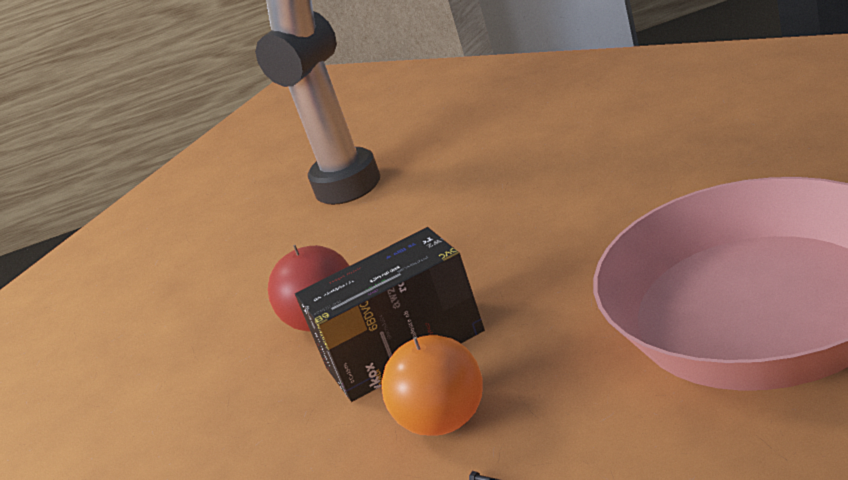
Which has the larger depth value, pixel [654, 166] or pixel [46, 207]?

pixel [46, 207]

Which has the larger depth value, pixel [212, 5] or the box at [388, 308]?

pixel [212, 5]

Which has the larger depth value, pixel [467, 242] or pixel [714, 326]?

pixel [467, 242]

